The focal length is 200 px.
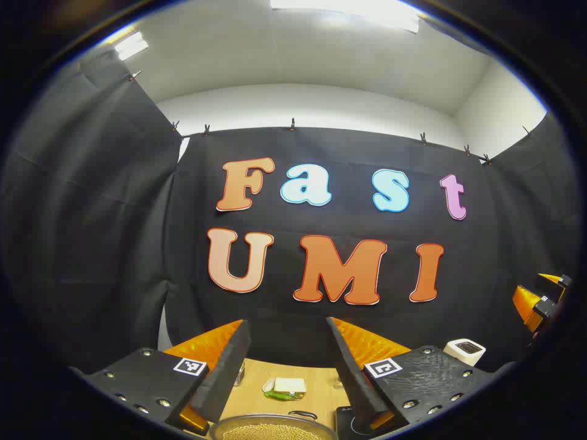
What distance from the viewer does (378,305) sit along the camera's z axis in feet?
1.621

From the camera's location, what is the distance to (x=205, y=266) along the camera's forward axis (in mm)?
582

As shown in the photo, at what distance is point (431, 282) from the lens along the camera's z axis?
1.604 feet

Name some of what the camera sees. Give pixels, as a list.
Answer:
- table (256,391)
- pot (271,428)

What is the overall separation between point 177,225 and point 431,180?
94.2 cm

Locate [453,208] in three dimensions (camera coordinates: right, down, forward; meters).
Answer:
(0.584, -0.052, 0.536)

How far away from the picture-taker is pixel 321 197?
597mm

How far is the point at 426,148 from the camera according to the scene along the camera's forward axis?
23.65 inches

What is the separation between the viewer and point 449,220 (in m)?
0.533

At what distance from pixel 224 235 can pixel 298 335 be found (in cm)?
43.0

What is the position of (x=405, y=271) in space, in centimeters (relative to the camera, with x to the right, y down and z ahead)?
(34.2, 17.4, 50.9)

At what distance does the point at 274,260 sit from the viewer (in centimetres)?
56.3

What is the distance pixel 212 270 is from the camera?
57.6cm

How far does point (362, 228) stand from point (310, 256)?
0.595 ft

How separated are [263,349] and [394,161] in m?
0.839
